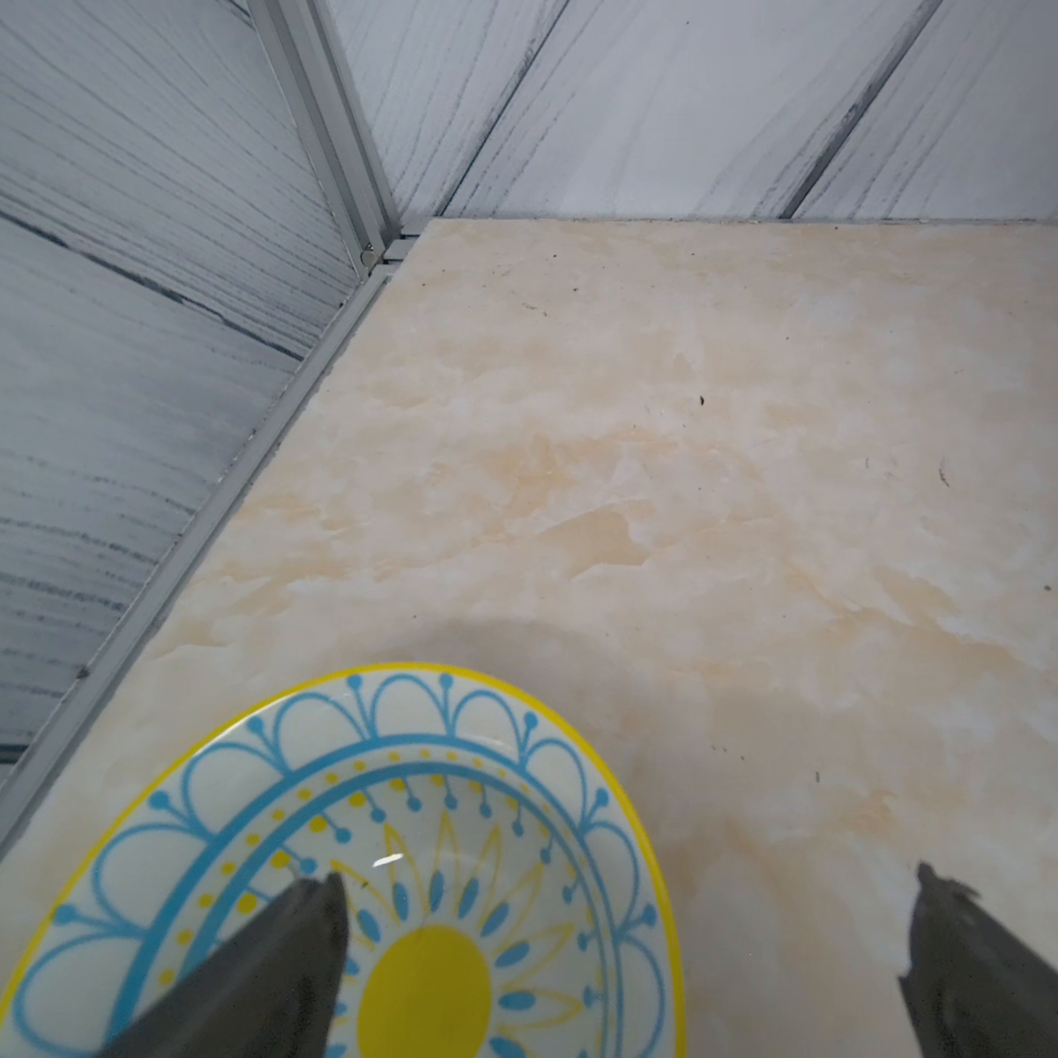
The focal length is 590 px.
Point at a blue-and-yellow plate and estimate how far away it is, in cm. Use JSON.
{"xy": [300, 733], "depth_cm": 13.4}
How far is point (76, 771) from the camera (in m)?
0.184
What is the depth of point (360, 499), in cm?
23.9
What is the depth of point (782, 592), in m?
0.200
